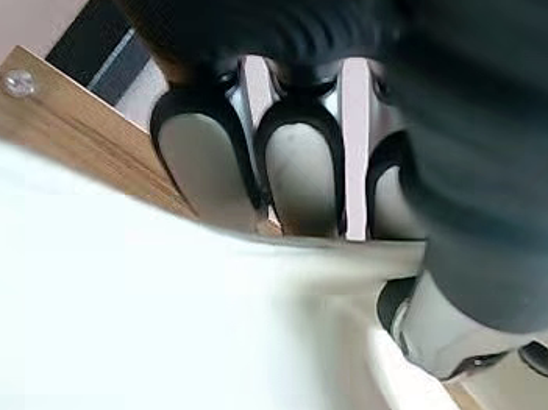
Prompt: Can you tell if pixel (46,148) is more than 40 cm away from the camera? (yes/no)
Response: No.

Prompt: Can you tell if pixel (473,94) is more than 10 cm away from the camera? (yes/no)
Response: No.

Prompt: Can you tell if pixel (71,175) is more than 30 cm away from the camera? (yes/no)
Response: No.

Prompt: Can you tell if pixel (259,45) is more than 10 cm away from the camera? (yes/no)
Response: No.

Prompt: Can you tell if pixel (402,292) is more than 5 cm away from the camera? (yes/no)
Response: Yes.

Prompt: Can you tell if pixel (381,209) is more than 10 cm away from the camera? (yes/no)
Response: No.

